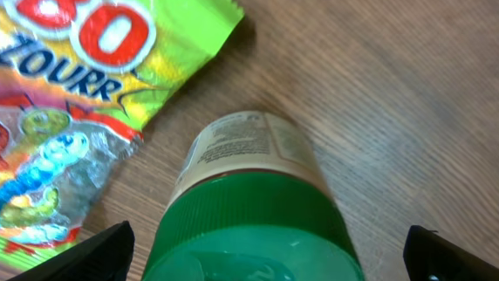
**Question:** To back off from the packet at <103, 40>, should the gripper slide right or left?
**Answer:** right

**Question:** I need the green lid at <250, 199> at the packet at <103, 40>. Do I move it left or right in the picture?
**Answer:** left

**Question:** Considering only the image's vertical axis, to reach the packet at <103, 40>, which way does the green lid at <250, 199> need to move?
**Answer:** up

